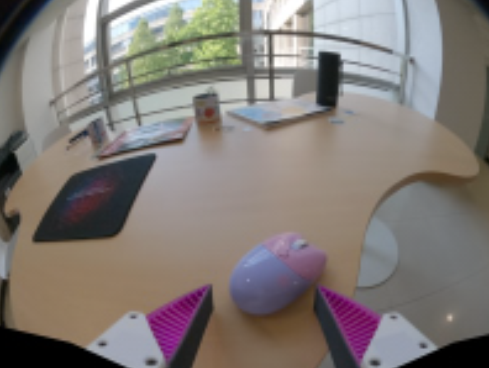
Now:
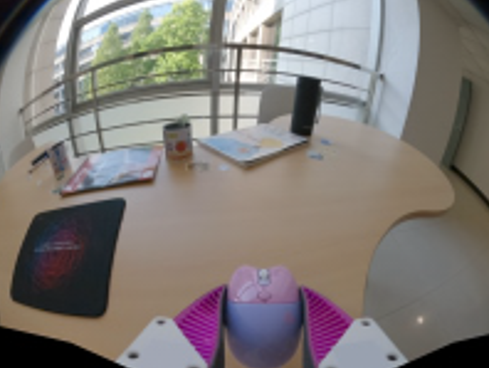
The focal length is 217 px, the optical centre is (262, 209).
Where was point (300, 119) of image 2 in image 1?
[323, 91]
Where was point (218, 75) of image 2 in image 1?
[252, 60]
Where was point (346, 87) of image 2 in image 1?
[378, 70]
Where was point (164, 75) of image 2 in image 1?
[201, 63]
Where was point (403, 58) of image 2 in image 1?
[429, 41]
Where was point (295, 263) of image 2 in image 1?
[297, 195]
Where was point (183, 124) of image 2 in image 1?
[211, 94]
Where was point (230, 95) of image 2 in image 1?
[266, 79]
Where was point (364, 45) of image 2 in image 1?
[392, 30]
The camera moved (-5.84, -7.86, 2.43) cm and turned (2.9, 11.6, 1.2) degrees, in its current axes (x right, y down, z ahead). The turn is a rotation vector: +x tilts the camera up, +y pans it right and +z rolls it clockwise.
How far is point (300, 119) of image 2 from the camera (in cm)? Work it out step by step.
Match in image 1: (323, 91)
Lens distortion: too large to triangulate
Estimated depth ≈ 67.5 cm
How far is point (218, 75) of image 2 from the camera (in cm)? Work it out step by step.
Match in image 1: (252, 60)
Lens distortion: too large to triangulate
Estimated depth ≈ 150.3 cm
